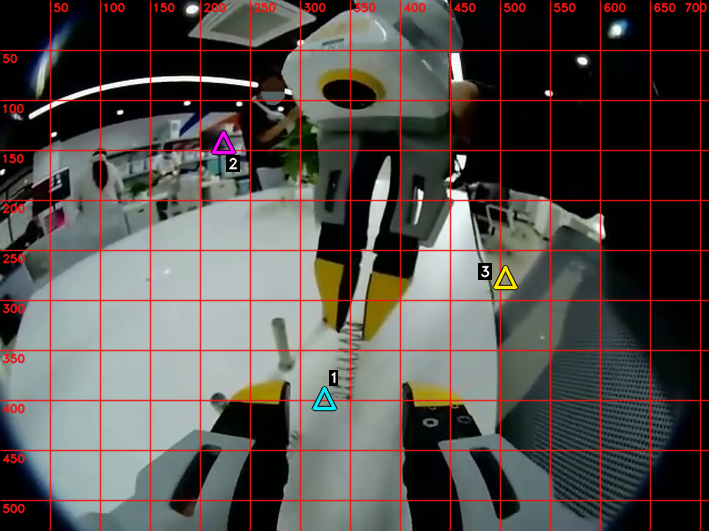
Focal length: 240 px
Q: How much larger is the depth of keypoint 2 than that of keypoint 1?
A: 3134 millimeters
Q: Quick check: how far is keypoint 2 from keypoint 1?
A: 4663 millimeters
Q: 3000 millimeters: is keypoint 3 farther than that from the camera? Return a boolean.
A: false
